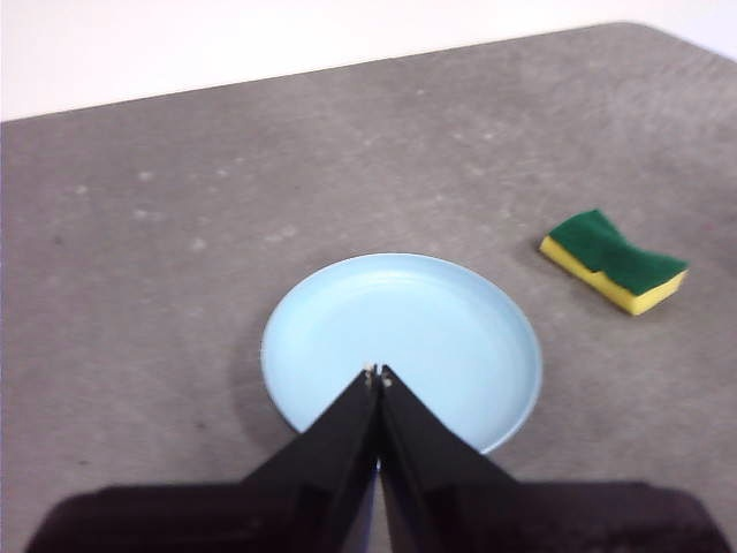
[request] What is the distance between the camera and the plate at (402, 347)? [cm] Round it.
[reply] 41
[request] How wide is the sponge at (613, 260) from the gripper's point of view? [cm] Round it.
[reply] 5
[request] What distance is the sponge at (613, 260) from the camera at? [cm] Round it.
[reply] 45
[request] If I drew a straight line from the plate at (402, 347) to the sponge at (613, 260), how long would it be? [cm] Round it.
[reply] 20
